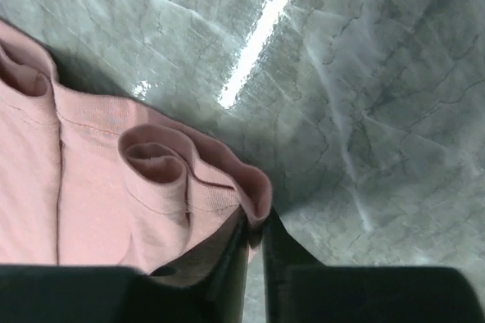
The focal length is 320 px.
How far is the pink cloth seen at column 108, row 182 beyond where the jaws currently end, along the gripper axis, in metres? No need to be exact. 0.03
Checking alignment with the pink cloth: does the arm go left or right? left
